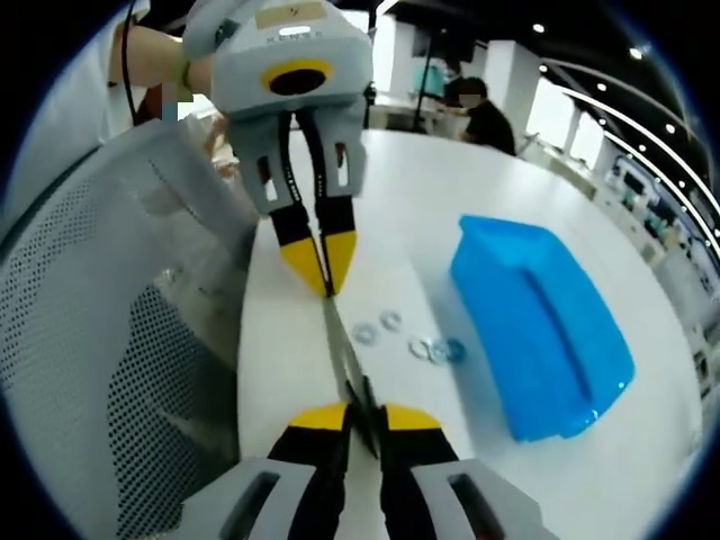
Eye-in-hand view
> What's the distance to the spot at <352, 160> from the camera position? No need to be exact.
13 cm
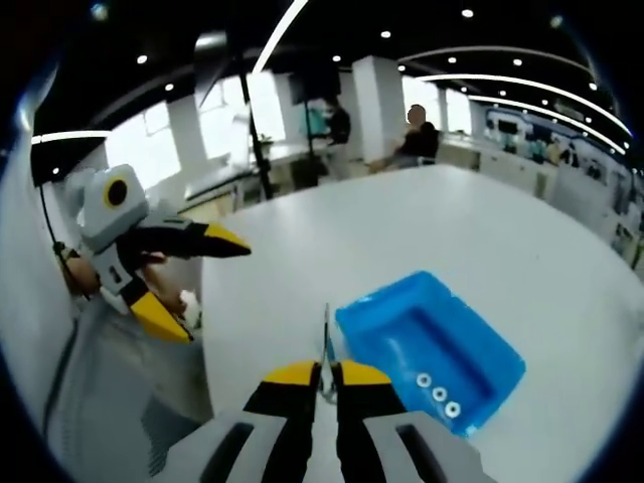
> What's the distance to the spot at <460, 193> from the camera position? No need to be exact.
58 cm
